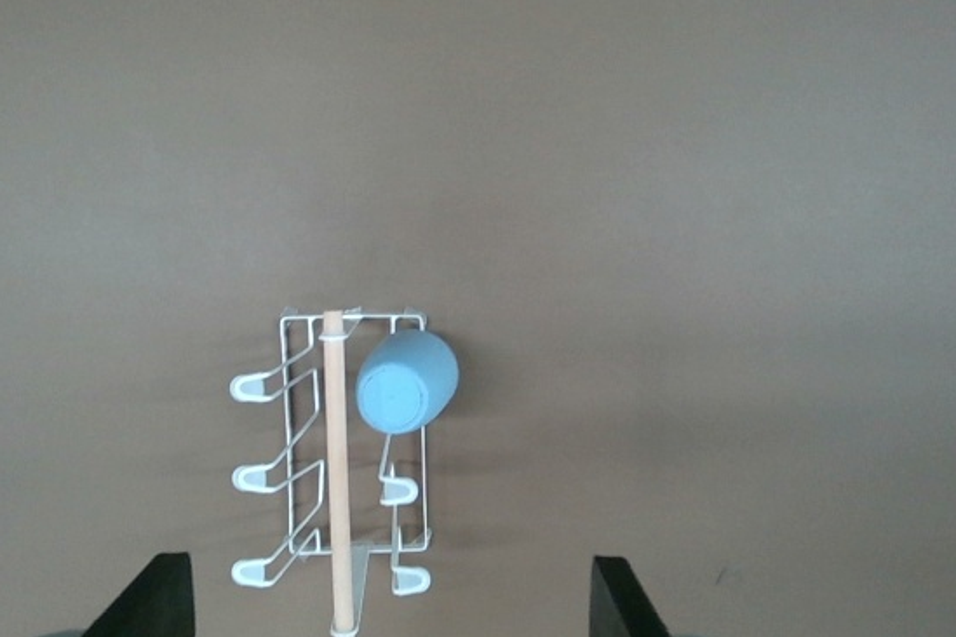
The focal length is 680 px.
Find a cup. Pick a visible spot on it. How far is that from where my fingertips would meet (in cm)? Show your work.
Where the fingertips would meet: pixel (391, 596), depth ~ 16.4 cm
Cup: pixel (404, 378), depth ~ 48.0 cm
Forward = object depth - fingertip depth = 48.0 - 16.4 = 31.6 cm
Right of the fingertips ~ -1.0 cm
Down from the fingertips ~ -3.6 cm
Distance = sqrt(forward**2 + right**2 + down**2) = sqrt(31.6**2 + (-1.0)**2 + (-3.6)**2) = 31.8 cm
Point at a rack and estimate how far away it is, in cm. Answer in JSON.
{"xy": [333, 476], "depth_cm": 47.2}
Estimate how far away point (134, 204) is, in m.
0.619
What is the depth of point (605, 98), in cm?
62.2
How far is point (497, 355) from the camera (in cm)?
64.3
